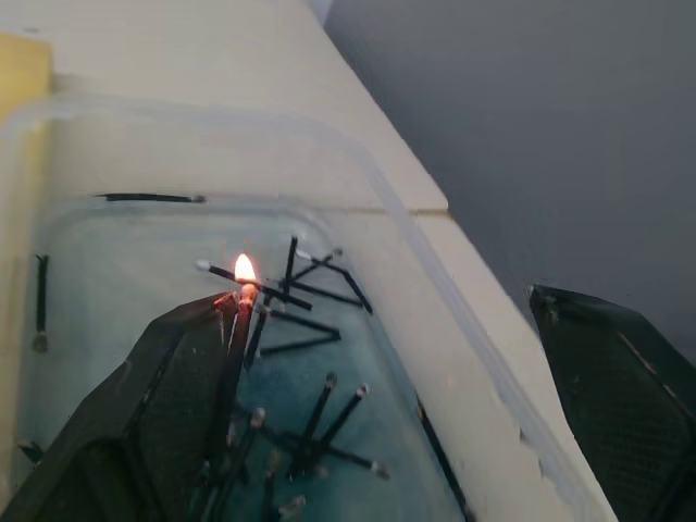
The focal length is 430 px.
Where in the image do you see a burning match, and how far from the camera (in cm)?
(244, 314), 10.2 cm

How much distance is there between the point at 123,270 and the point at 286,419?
0.270 feet

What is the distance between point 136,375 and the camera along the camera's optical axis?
65 mm

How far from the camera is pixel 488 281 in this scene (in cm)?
27.8

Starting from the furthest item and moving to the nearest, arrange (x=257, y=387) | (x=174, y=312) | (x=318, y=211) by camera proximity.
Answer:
(x=318, y=211), (x=257, y=387), (x=174, y=312)

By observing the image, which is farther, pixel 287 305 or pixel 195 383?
pixel 287 305

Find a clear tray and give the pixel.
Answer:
[326,137]

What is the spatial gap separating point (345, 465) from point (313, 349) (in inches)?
1.74

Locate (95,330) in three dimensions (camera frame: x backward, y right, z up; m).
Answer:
(-0.140, -0.084, -0.024)

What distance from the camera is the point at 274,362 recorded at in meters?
0.16

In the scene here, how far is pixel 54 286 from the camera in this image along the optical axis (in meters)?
0.14

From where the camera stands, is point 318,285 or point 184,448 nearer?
point 184,448

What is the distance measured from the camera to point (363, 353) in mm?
177

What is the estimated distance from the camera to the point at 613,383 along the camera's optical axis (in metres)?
0.07

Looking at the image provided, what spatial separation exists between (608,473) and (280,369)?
10.8 centimetres

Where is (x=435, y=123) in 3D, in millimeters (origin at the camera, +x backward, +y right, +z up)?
(-392, 81, 124)

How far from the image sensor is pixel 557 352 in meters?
0.09

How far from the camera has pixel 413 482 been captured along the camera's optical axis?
15.0cm

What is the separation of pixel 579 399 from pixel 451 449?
0.09 m
